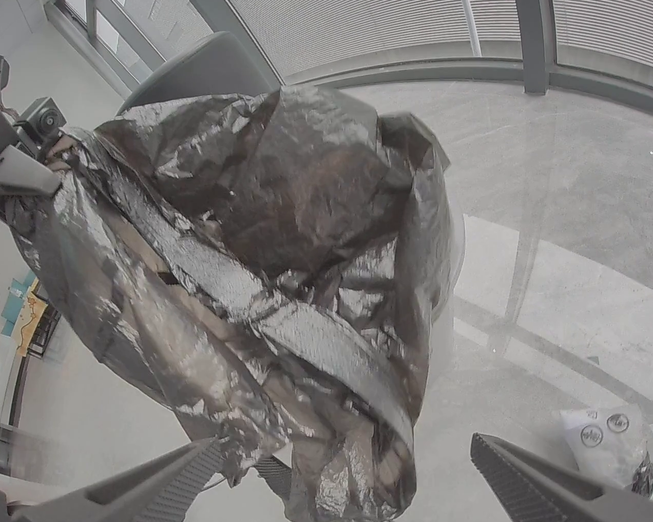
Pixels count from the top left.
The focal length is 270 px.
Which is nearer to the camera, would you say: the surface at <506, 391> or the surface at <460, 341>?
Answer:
The surface at <506, 391> sits closer.
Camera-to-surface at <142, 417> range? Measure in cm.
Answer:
Estimated at 58.4 centimetres.
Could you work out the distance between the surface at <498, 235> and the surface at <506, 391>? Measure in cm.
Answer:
I'd say 25.0 centimetres.
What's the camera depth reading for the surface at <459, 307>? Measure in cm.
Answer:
The camera is 37.3 centimetres from the surface at <459, 307>.
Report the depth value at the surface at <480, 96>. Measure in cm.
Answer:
The surface at <480, 96> sits about 62.9 centimetres away.
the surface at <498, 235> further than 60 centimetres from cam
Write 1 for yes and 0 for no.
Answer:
0
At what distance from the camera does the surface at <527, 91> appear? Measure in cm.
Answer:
Somewhere near 55.3 centimetres.
